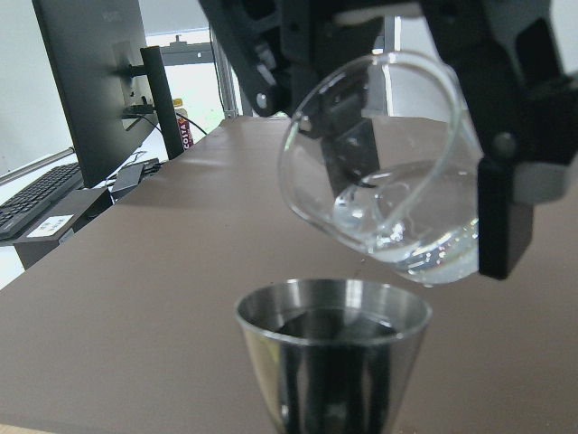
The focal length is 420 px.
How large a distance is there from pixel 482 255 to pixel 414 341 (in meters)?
0.035

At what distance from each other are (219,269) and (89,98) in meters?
0.434

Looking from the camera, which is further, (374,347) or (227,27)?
(227,27)

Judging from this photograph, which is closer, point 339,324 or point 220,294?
point 339,324

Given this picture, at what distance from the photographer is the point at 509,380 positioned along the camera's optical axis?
33.9 centimetres

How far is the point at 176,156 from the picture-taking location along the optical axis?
3.236 feet

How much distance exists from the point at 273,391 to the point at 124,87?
903mm

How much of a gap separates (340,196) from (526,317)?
359 mm

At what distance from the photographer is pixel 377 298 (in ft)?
0.571

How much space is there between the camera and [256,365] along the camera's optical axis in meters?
0.133

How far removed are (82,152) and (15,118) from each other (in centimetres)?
160.8

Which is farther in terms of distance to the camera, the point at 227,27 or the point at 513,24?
the point at 227,27

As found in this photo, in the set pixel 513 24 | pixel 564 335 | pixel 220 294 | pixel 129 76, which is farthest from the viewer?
pixel 129 76

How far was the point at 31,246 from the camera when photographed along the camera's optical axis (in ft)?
2.362

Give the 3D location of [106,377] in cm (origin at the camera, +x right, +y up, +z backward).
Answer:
(-16.8, -14.4, -38.3)

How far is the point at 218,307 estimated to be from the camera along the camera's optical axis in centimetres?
45.7

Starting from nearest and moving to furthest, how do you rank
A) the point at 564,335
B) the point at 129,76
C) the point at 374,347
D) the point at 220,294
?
the point at 374,347, the point at 564,335, the point at 220,294, the point at 129,76

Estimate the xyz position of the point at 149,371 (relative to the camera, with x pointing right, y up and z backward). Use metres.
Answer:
(-0.128, -0.139, -0.385)

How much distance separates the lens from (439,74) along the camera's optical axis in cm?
11.0

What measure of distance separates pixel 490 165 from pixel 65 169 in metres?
1.292

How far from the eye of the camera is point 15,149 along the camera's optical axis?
1971 mm

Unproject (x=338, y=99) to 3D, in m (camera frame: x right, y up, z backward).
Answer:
(0.015, 0.036, -0.127)

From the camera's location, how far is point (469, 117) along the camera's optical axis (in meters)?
0.103
